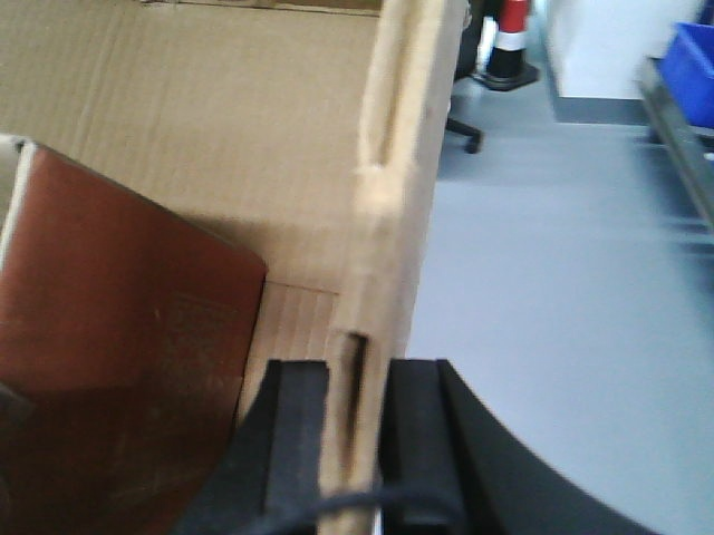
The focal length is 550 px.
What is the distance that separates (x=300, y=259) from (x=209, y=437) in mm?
99

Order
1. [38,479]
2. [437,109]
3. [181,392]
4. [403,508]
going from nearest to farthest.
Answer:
[403,508] → [437,109] → [38,479] → [181,392]

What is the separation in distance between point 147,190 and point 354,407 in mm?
246

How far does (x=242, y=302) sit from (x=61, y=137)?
0.15m

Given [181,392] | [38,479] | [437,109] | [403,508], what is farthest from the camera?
[181,392]

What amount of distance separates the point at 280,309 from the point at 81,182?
128mm

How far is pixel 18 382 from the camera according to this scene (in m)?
0.17

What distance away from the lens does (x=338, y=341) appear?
0.300 feet

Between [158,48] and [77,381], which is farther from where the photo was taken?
[158,48]

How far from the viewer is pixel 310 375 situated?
0.316 ft

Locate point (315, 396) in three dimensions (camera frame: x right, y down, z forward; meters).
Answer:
(-0.007, 0.025, 0.093)

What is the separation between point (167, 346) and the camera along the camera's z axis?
0.24 metres

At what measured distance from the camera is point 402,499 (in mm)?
77

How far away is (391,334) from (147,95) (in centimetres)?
27.5

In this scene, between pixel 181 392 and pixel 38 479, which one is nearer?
pixel 38 479

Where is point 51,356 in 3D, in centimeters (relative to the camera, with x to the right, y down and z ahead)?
(-10.1, 3.6, 18.4)

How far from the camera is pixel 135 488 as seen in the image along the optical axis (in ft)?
0.76

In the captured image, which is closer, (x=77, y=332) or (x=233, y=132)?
(x=77, y=332)

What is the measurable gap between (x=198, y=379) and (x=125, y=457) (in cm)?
4.4

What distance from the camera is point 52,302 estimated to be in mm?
181

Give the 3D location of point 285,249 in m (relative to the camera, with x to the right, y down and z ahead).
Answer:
(-0.038, 0.000, 0.290)

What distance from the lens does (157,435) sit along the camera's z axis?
24.2 centimetres

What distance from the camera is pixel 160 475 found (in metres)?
0.25
